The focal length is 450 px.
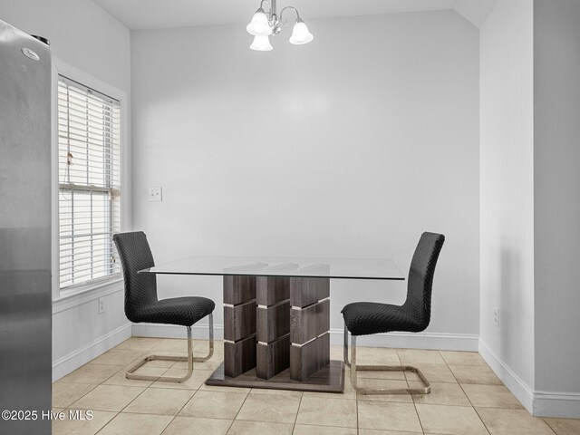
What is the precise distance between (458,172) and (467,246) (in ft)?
1.89

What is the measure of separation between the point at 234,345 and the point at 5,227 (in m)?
1.67

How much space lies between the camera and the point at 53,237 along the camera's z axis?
284cm

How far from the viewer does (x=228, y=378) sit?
2811 mm

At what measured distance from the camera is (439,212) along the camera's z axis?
3.49 m

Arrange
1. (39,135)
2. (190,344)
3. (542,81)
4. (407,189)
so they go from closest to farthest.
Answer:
(39,135) < (542,81) < (190,344) < (407,189)

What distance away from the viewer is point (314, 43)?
11.9 feet

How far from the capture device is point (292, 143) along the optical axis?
12.0ft

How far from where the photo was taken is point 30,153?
1.57 m

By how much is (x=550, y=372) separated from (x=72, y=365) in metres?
2.92

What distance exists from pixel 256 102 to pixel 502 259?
2.19 metres

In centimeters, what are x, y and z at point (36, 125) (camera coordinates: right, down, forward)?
(-91, -33, 161)

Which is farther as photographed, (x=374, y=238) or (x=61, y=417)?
(x=374, y=238)

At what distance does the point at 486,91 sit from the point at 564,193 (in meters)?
1.21

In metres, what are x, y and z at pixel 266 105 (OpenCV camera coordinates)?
(-0.19, -0.91, 3.67)

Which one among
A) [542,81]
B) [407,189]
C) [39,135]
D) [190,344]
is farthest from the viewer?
[407,189]

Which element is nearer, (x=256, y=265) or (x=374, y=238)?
(x=256, y=265)

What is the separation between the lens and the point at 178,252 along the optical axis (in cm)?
381

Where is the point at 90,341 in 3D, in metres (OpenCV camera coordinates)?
(-1.44, 0.89, 3.25)

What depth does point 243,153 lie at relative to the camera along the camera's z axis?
12.2ft

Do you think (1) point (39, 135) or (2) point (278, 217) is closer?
(1) point (39, 135)

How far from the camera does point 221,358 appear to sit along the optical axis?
3.28 m

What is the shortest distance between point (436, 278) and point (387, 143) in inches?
44.3
